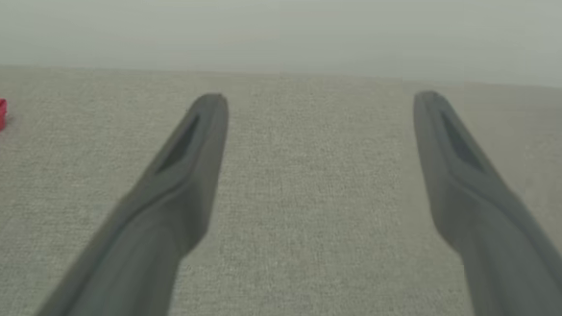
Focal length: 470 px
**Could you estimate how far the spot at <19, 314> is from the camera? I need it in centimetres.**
About 25.5 centimetres.

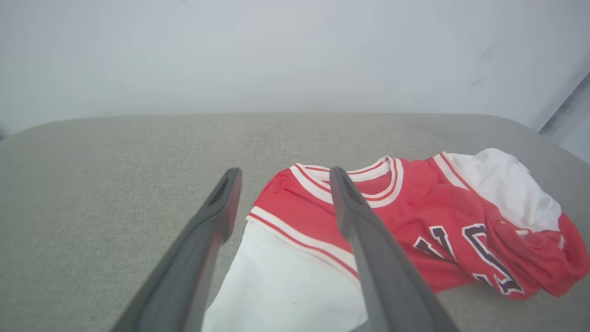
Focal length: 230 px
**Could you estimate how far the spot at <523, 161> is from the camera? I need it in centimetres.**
About 37.9 centimetres.

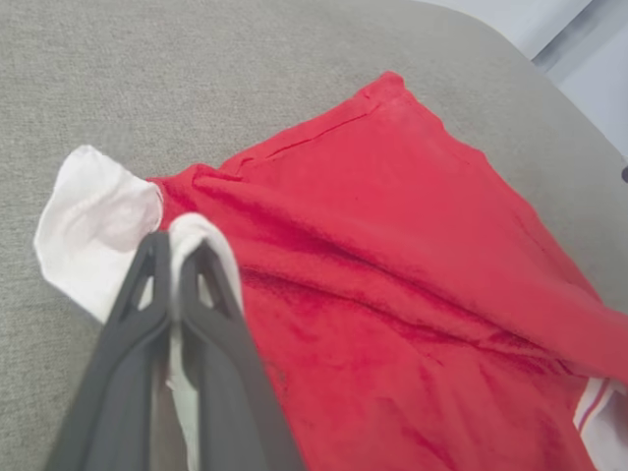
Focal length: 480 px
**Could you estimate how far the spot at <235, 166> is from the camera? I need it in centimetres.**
About 26.9 centimetres.

